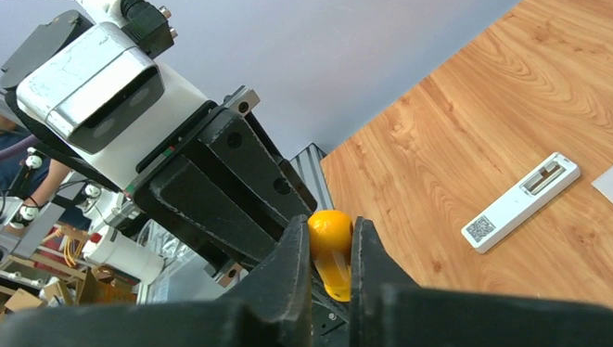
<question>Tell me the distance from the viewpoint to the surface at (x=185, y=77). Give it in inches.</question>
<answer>About 28.2 in</answer>
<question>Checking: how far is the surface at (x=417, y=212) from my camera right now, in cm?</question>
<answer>About 57.3 cm</answer>
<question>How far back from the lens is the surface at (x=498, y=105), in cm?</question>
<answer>About 57.6 cm</answer>
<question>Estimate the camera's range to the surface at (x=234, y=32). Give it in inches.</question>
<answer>About 26.8 in</answer>
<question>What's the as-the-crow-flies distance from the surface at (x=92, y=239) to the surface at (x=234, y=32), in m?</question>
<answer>About 0.597 m</answer>
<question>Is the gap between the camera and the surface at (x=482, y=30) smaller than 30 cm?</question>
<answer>No</answer>
